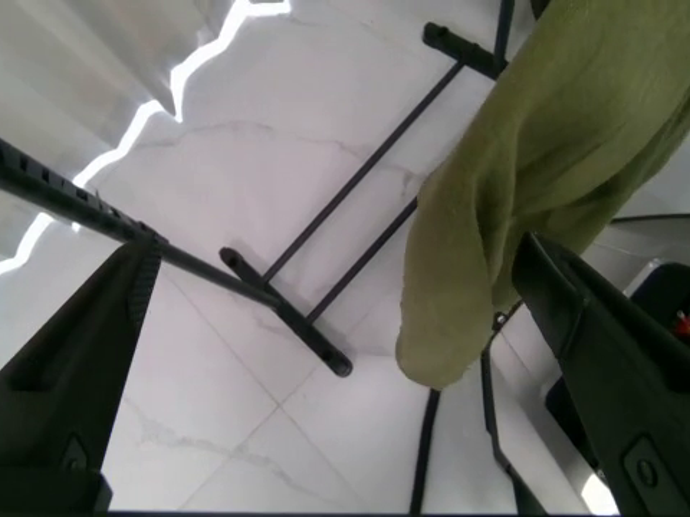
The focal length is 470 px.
In this picture, how far from the camera is the spot at <449, 50>?
1: 4441 mm 2: 8914 mm 3: 2213 mm 4: 1102 mm
4

Roughly how far is the spot at <396, 85> from the spot at <339, 297> in the actual scene?
1: 345 mm 2: 527 mm 3: 226 mm 4: 148 mm
2

What is the true 3D distance from the spot at <421, 52> to the spot at <449, 50>?
1: 68 mm 2: 42 mm
1

